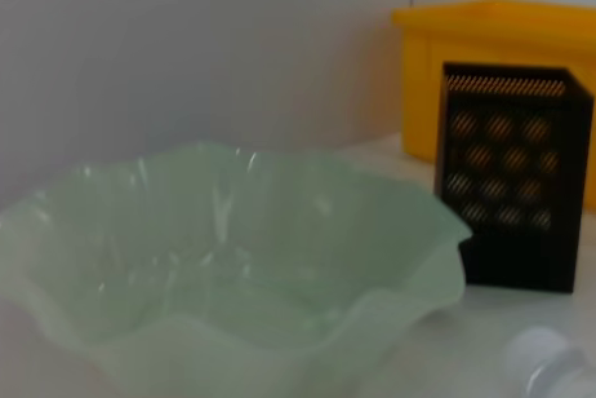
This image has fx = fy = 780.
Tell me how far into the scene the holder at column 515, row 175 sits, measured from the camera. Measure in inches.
16.1 inches
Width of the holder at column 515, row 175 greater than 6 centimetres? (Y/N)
Y
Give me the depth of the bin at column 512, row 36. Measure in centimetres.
54.0 centimetres
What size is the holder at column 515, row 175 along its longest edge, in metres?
0.127 metres
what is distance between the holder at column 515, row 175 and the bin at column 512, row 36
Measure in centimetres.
15.9 centimetres
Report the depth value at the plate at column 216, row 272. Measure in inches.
16.8 inches
